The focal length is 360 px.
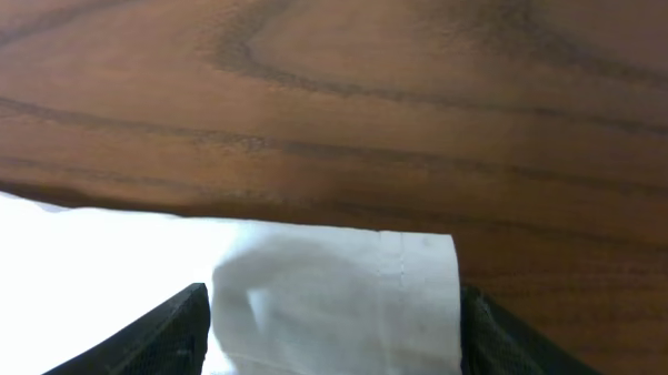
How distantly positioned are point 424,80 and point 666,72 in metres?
0.070

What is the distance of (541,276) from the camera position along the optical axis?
99 millimetres

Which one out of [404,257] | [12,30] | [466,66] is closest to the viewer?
[404,257]

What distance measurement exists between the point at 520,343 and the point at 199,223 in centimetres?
9.0

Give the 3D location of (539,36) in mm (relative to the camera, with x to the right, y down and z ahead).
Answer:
(66, -49, 114)

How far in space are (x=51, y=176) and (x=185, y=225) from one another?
6.4 cm

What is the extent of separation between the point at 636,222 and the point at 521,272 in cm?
3.4

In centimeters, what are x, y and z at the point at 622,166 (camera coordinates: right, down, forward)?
(8.2, -0.6, 10.2)

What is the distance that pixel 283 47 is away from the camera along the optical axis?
0.128 m

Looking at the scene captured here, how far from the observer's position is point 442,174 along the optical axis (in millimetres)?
109

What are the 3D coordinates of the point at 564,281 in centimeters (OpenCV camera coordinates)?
(6.3, 2.5, 9.8)

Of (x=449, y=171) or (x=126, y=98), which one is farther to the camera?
(x=126, y=98)

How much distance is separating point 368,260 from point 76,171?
0.112 meters

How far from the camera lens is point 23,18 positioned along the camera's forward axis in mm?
152

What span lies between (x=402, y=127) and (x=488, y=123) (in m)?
0.026

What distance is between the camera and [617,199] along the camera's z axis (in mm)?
100

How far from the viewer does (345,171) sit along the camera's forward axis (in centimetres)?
11.4

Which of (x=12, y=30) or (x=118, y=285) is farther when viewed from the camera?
(x=12, y=30)

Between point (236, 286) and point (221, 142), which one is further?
point (221, 142)

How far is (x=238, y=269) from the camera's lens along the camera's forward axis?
0.101 meters

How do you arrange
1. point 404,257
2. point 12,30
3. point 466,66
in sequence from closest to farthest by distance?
point 404,257 < point 466,66 < point 12,30

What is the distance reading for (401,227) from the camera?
0.354ft

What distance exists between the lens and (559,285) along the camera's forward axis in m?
0.098
